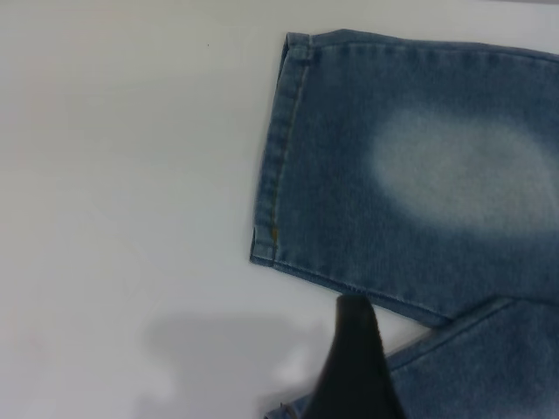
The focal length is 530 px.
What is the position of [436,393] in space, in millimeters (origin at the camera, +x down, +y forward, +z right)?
(120, 364, 102)

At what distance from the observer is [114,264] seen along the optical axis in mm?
380

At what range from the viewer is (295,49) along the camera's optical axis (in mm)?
438

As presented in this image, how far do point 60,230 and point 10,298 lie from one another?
55mm

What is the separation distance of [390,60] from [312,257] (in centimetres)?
18.0

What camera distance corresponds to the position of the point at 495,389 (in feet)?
1.20

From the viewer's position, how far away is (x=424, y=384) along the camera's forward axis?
0.36m

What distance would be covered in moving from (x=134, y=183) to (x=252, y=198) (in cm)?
8.8

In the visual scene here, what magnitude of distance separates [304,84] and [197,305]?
0.19 meters

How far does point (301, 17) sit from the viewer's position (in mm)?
451

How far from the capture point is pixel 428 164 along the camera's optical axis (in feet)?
1.37

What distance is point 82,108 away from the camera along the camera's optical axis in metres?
0.41

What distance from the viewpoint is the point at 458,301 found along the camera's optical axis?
38.9 cm

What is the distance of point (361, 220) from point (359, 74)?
0.12m

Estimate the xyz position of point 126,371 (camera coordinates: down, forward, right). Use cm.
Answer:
(10.5, 36.1, -10.6)

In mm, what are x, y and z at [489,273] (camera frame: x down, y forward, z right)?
(43, 397, 150)

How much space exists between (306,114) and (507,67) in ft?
0.58

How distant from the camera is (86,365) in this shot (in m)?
0.36
